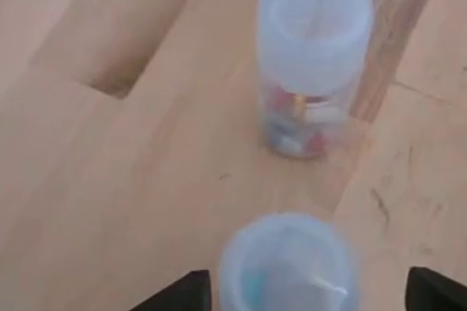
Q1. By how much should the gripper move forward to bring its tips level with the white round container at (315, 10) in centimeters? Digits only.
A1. 3

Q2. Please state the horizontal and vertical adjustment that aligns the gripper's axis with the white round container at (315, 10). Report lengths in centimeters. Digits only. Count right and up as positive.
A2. [0, 6]

